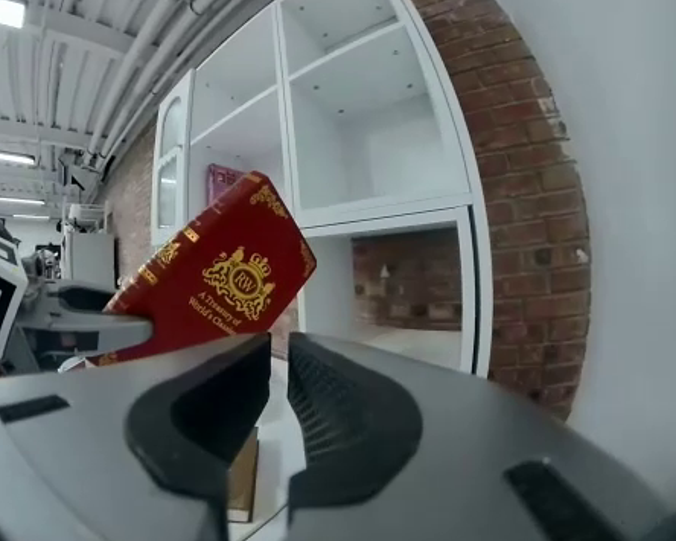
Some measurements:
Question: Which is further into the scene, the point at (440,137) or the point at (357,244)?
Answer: the point at (357,244)

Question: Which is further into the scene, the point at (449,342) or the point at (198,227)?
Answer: the point at (449,342)

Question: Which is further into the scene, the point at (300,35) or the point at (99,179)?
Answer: the point at (99,179)

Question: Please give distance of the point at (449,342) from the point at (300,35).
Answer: 32.9 inches

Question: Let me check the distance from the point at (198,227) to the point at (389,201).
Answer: 10.3 inches

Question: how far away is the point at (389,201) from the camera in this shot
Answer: 13.2 inches

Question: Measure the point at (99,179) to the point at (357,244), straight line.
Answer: 163.5 inches

